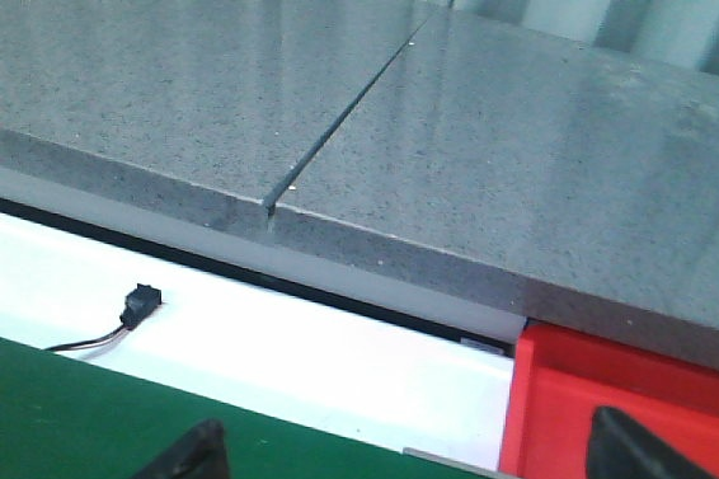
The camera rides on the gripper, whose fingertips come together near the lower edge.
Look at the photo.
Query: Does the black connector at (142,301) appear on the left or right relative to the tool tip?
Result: left
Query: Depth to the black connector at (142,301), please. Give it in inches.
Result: 19.6
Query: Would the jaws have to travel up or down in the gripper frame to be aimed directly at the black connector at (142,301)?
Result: down
